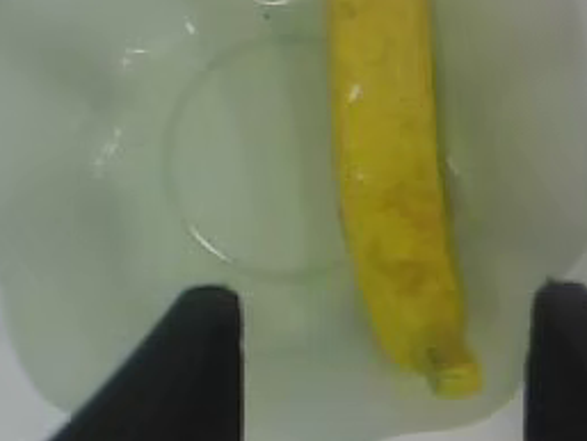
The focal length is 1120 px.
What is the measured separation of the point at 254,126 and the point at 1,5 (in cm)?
10.0

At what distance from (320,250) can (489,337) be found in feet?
0.223

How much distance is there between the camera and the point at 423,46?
0.384 m

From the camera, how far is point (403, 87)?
382 millimetres

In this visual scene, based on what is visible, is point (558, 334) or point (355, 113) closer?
point (558, 334)

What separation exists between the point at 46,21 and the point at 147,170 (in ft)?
0.214

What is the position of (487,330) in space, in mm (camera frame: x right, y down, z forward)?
(69, 39, 403)

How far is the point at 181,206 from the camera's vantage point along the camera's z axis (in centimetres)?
41.8

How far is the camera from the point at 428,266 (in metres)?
0.376

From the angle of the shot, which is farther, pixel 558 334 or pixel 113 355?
pixel 113 355

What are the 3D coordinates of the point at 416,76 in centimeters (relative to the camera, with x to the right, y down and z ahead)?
(4.3, -4.9, 38.4)

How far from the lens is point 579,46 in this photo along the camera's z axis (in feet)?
1.382

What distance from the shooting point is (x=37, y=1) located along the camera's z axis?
0.389 metres

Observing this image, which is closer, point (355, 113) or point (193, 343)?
point (193, 343)

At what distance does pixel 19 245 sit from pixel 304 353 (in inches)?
4.18

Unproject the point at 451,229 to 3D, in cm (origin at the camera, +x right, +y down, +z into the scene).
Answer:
(5.6, 0.3, 40.0)

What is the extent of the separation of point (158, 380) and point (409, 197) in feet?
0.945

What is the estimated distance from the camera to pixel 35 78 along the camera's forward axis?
39.2 centimetres

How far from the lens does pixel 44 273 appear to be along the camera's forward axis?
37.8 cm

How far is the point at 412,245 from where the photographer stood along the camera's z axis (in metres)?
0.377

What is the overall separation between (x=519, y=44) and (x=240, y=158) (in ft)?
0.368
